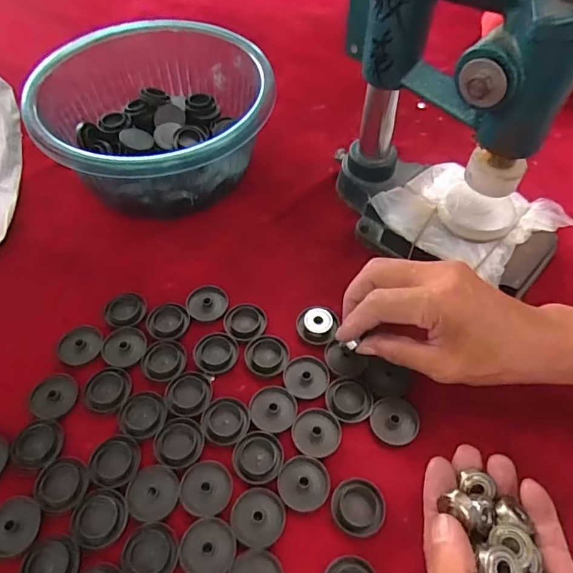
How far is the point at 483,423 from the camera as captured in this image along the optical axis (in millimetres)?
325

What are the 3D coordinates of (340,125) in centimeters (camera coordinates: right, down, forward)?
(6.0, -17.9, 51.8)

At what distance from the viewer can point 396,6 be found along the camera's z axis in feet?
0.99

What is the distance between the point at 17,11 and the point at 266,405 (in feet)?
2.15

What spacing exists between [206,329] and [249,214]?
0.13 metres

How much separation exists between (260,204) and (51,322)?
0.21 metres

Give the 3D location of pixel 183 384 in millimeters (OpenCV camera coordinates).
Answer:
(-74, 71, 336)

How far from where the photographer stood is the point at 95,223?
1.397ft

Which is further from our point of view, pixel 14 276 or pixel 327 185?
pixel 327 185

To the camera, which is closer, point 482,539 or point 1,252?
point 482,539

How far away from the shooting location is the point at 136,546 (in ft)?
0.92

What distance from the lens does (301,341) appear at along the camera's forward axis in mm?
361

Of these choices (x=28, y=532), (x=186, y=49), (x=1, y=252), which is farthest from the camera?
(x=186, y=49)

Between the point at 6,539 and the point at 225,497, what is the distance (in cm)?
13.2

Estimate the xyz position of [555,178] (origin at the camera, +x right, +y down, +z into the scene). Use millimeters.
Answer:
(272, -109, 472)

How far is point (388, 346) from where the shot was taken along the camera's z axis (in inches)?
12.70

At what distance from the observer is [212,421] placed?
0.32 m

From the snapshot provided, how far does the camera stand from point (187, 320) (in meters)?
0.37

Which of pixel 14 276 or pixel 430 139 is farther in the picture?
pixel 430 139

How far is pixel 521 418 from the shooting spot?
0.33 m

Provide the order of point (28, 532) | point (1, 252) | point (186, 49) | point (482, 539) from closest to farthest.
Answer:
1. point (482, 539)
2. point (28, 532)
3. point (1, 252)
4. point (186, 49)

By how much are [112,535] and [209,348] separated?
0.13 m

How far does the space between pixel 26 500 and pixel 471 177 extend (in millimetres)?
373
